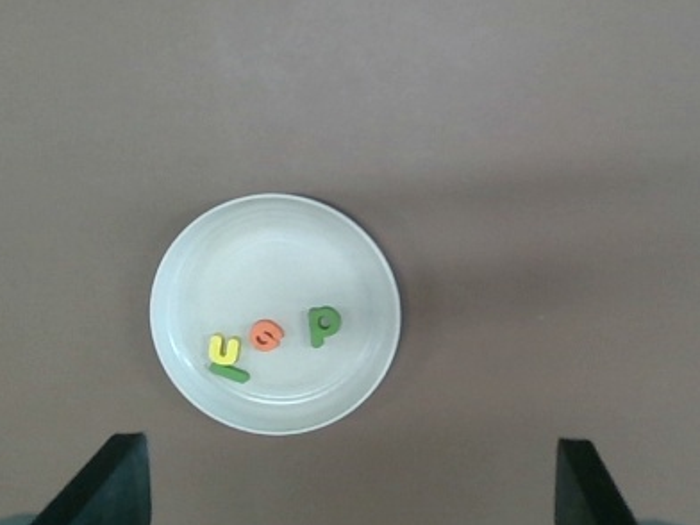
please estimate depth for the beige plate seen at <277, 258>
[centimeters]
57.3 centimetres
What depth does the camera see point <425, 438> at, in centimeters?
60.1 centimetres
What is the distance between the camera and point <468, 18>, in centimeters?
52.6 centimetres
